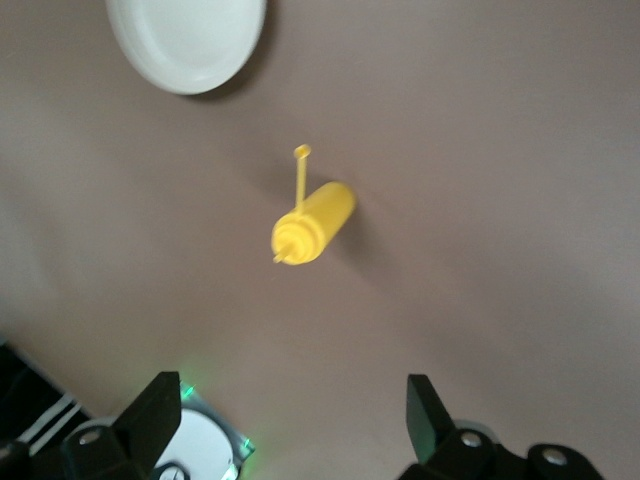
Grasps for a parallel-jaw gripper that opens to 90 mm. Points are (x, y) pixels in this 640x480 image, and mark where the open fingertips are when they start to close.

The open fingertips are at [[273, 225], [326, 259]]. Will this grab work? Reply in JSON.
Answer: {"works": true}

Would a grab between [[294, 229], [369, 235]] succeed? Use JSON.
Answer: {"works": false, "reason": "finger_hits_object"}

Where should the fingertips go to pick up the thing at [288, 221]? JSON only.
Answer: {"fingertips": [[278, 208], [332, 257]]}

